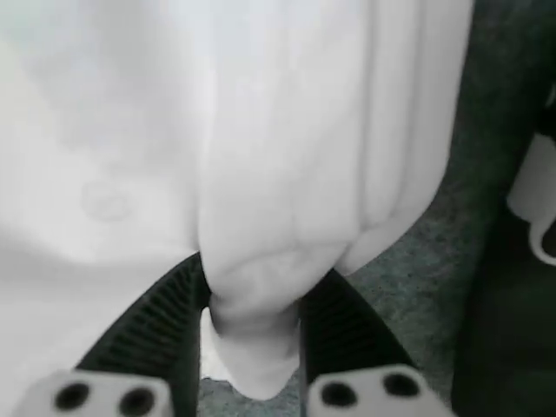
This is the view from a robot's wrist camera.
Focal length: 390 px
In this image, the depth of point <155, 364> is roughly 8 centimeters.
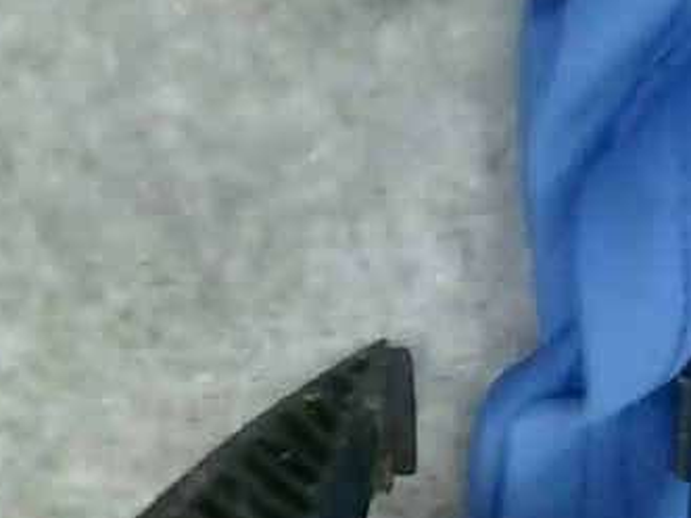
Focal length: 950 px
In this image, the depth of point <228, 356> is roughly 12 centimeters.
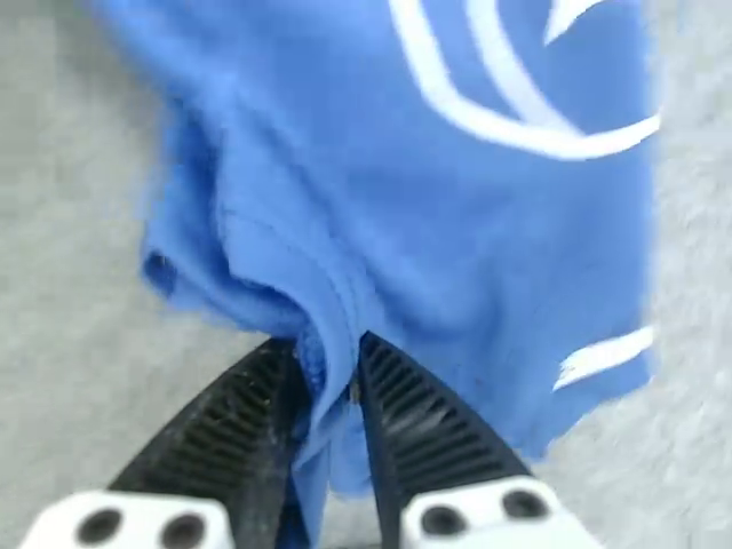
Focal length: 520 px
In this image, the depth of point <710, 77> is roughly 18 centimeters.
